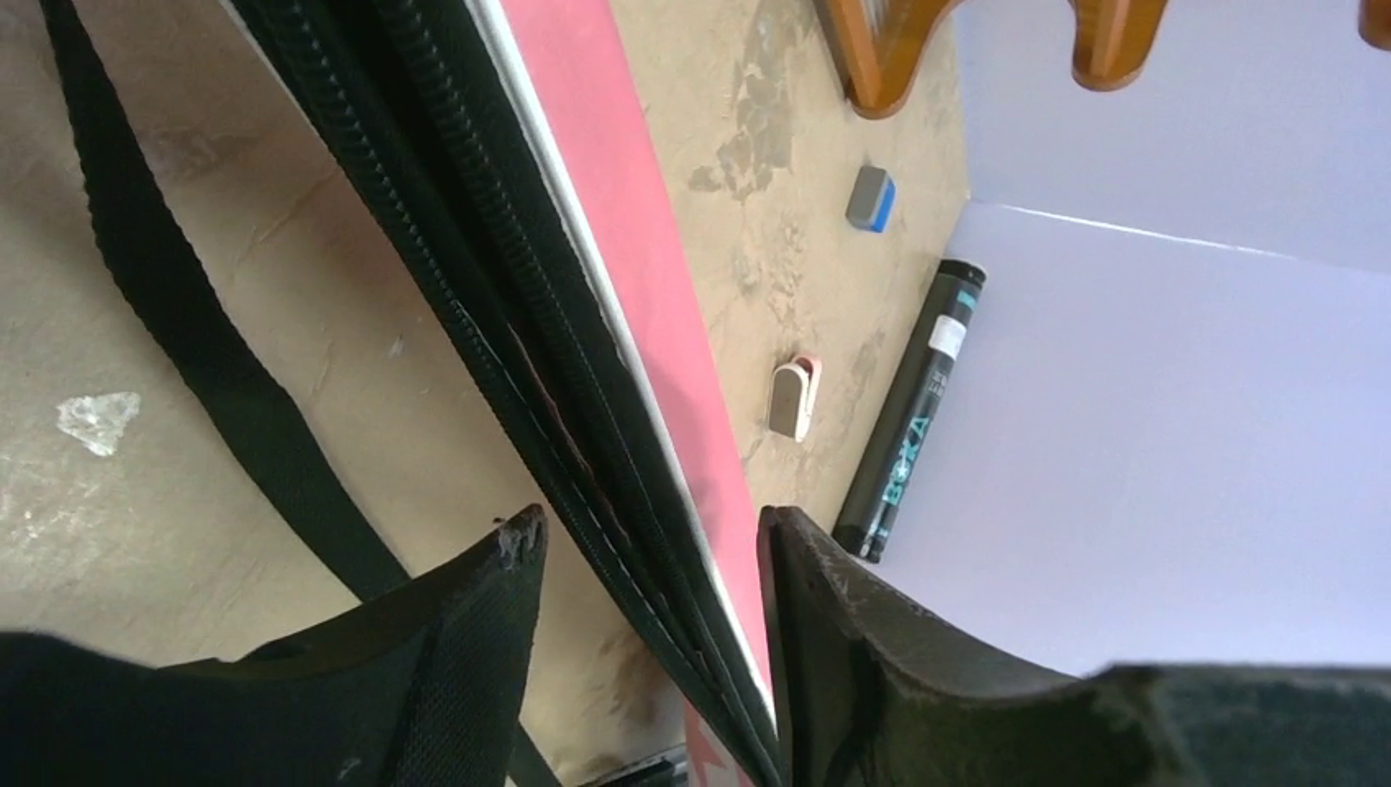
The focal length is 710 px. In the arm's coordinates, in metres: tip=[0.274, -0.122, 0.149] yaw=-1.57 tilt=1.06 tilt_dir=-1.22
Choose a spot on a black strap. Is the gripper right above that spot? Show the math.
Black strap: pixel (146, 253)
Where the gripper would land: (281, 361)
Gap right in the image ~ -0.024 m
Gap up in the image ~ 0.040 m
Image right, in the arm's axes = (cos(yaw), sin(yaw)) = (cos(-1.57), sin(-1.57)) = (0.001, -1.000)
Image up, in the arm's axes = (-sin(yaw), cos(yaw)) = (1.000, 0.001)
Move = gap right * image right + gap up * image up = -0.024 * (0.001, -1.000) + 0.040 * (1.000, 0.001) = (0.040, 0.024) m
Goal = tip + move = (0.274, -0.122) + (0.040, 0.024) = (0.314, -0.098) m
Length of the move = sqrt(0.040**2 + 0.024**2) = 0.047 m
Lined up (within 0.02 m)? 0.047 >= 0.02, so no
